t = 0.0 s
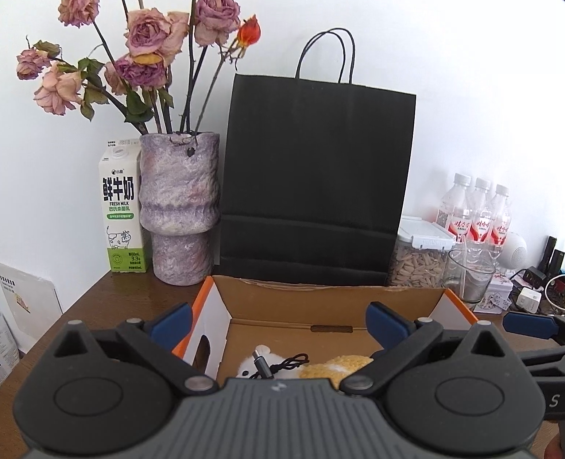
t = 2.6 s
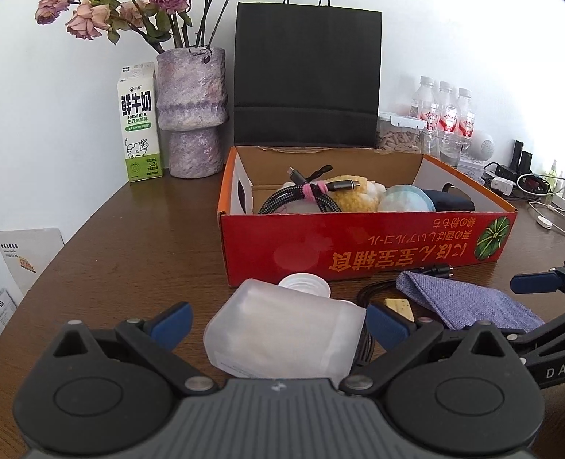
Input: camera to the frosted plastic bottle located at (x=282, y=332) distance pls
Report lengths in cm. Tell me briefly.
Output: Roughly 13.6cm.
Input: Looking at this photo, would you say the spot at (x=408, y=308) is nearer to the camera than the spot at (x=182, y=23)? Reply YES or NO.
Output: YES
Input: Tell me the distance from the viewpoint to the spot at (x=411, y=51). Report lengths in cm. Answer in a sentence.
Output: Its depth is about 47.0cm.
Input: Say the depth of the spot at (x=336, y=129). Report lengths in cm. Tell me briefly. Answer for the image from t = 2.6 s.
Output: Depth: 45.0cm.
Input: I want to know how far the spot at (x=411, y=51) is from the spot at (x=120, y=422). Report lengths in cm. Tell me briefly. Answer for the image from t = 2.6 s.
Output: Roughly 70.1cm.
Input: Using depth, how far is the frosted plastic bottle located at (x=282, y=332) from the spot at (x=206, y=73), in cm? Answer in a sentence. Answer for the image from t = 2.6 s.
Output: I'd say 41.6cm.
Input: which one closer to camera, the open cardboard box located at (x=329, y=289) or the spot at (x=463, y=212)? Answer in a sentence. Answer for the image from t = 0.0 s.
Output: The open cardboard box located at (x=329, y=289) sits closer.
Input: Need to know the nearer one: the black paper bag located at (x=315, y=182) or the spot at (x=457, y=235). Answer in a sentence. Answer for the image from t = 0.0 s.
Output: The nearer one is the black paper bag located at (x=315, y=182).
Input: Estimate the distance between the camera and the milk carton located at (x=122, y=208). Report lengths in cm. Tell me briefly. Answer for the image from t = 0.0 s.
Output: 39.1cm.
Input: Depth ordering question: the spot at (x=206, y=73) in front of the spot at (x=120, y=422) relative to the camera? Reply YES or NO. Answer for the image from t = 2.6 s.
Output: NO
